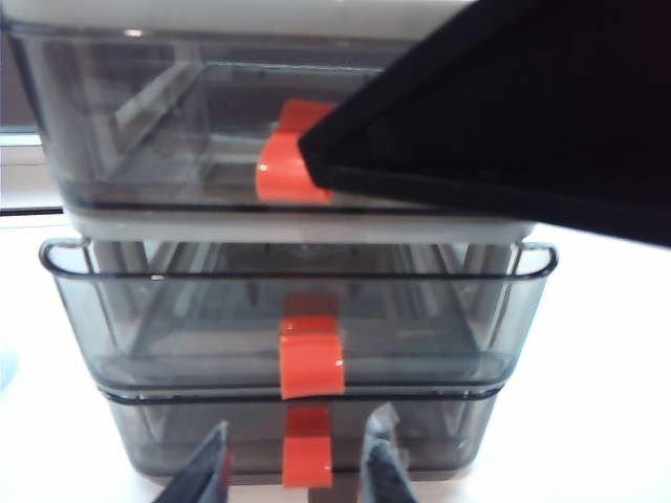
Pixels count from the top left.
**How far should you strafe to line up with the drawer at pixel (459, 308)?**
Right 45 millimeters

**how far away is the drawer at pixel (459, 308) from the camera in this shot**
Around 151 millimeters

